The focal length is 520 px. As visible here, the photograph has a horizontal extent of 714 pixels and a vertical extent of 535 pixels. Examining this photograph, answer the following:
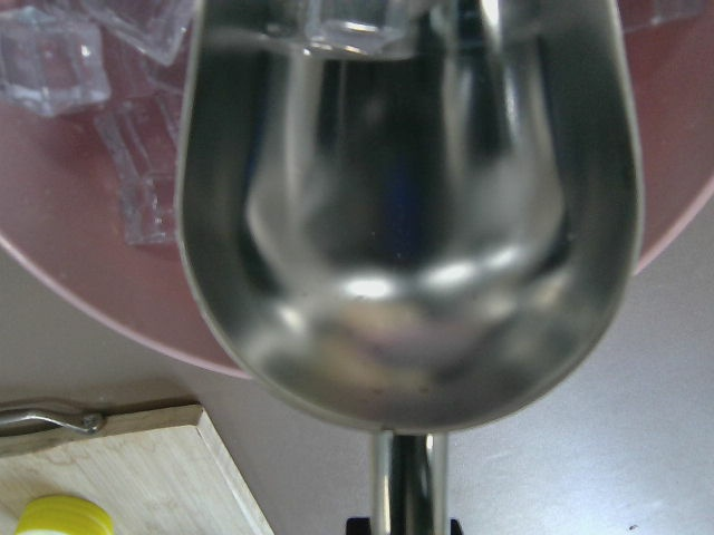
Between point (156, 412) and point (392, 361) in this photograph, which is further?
point (156, 412)

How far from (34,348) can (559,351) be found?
0.918 ft

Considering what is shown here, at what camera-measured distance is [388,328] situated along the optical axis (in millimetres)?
123

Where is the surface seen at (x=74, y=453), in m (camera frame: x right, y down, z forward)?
(-0.169, 0.112, 0.306)

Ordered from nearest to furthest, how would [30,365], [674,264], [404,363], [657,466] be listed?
[404,363]
[674,264]
[30,365]
[657,466]

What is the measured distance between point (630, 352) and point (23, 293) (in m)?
0.328

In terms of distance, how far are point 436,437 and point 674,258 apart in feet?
0.667

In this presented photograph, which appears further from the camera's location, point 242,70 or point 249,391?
point 249,391

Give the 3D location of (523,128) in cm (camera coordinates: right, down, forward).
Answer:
(4.3, -3.5, 13.3)

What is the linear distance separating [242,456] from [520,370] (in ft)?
0.877

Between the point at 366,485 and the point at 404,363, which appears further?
the point at 366,485

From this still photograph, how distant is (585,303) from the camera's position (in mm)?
118

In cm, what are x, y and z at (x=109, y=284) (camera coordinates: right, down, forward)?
(-7.5, 0.6, 15.7)

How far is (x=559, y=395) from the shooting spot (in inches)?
12.24

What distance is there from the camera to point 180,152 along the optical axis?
11.5 centimetres

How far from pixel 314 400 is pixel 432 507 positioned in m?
0.035

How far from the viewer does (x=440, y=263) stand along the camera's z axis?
0.130 m

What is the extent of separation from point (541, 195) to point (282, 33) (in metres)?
0.076

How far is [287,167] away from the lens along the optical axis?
0.430 feet

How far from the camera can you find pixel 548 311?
12.1 centimetres

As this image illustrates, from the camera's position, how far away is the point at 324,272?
128 mm

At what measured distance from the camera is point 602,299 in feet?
0.381

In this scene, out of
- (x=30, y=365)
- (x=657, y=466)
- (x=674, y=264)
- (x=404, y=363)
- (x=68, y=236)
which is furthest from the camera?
(x=657, y=466)
